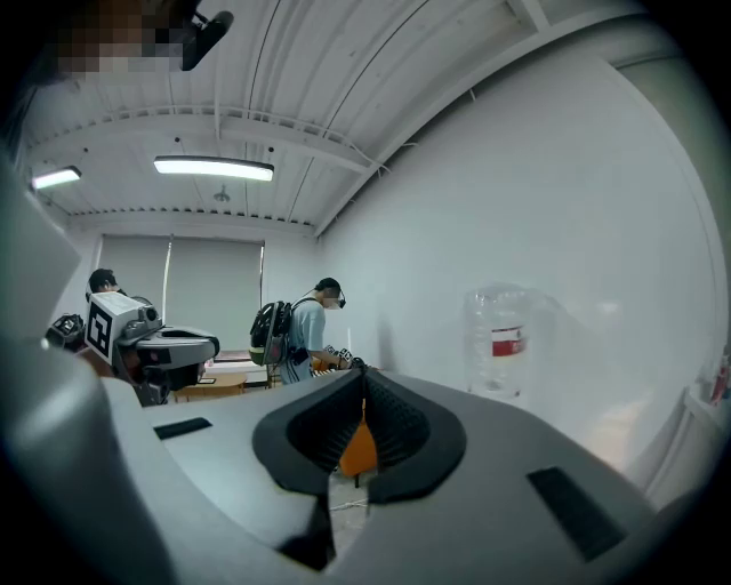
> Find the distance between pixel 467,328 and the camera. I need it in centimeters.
59 centimeters.
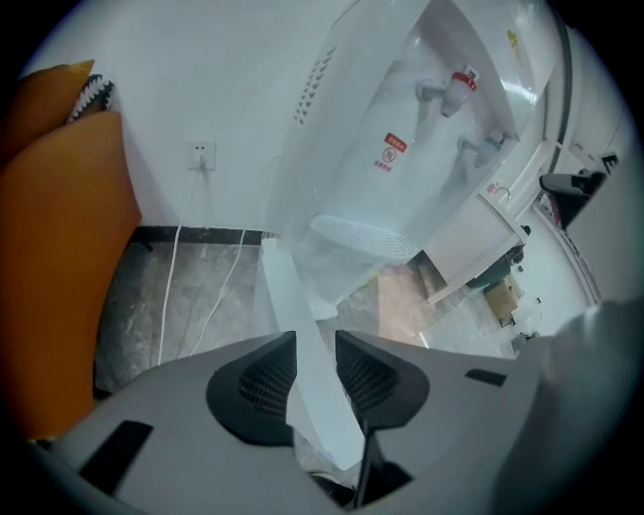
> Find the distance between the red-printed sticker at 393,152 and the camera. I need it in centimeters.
17 centimeters.
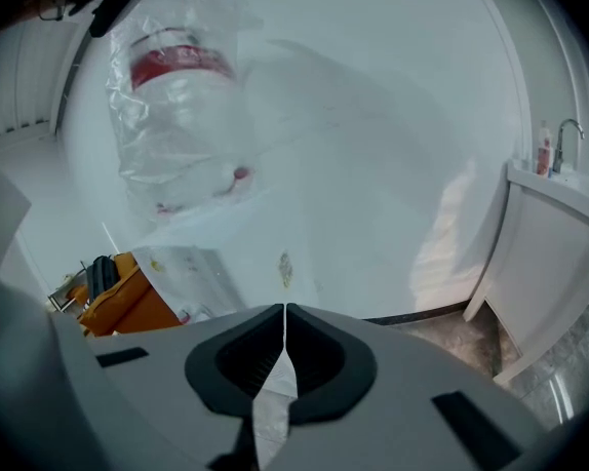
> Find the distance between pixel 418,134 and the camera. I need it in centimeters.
32 centimeters.
